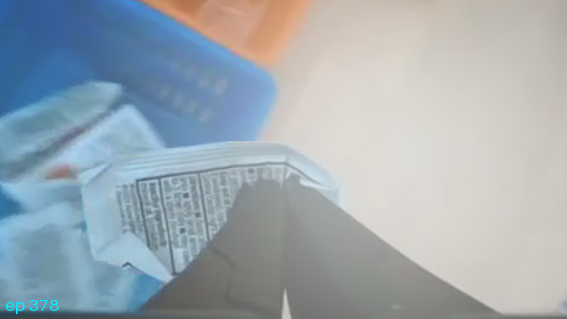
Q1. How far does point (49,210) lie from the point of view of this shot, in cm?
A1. About 21.1 centimetres

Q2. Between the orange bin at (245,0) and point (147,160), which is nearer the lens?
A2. Point (147,160)

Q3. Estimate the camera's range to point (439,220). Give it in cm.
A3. About 27.5 centimetres

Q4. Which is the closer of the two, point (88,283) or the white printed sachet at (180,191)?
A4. The white printed sachet at (180,191)

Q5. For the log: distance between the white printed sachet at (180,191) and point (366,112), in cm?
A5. About 16.7 centimetres

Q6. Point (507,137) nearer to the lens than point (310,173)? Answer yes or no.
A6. No

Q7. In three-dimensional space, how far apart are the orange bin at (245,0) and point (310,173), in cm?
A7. About 16.5 centimetres

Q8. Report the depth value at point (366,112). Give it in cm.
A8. About 28.0 centimetres

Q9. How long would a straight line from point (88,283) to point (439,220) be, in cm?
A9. About 16.7 centimetres

